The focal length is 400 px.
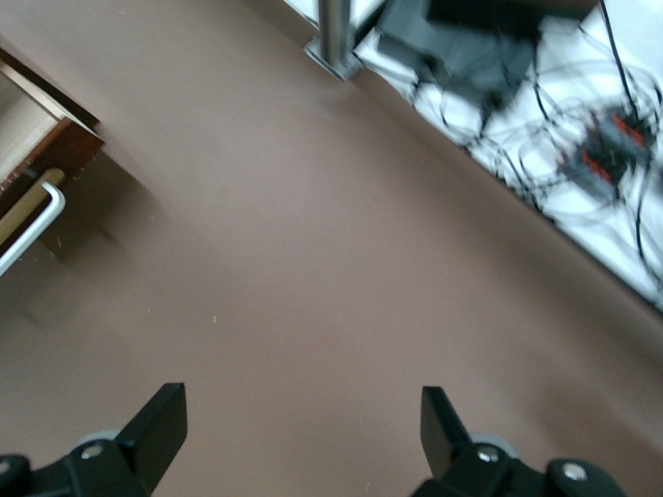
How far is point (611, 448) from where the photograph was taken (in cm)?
59.4

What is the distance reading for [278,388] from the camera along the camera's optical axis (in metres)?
0.601

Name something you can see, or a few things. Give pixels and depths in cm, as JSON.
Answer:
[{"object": "handle", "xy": [29, 229], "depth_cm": 48.8}]

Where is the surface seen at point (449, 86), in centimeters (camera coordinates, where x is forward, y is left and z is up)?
(63.2, -18.2, 26.0)

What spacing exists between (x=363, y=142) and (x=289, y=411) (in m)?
0.433

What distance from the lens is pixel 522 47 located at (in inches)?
23.42

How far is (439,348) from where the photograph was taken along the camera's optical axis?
610 mm

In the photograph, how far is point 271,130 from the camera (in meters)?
0.647

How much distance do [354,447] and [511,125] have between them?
1.808 ft

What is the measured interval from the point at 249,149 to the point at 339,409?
1.404 feet

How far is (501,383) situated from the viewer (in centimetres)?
60.4

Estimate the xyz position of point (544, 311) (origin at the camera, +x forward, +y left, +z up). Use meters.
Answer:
(0.617, -0.326, -0.095)

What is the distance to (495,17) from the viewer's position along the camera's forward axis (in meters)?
0.583

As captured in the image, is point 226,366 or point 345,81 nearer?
point 226,366

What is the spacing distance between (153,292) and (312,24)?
50.8 cm

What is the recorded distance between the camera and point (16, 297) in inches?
24.15

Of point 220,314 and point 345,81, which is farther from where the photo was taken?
point 345,81
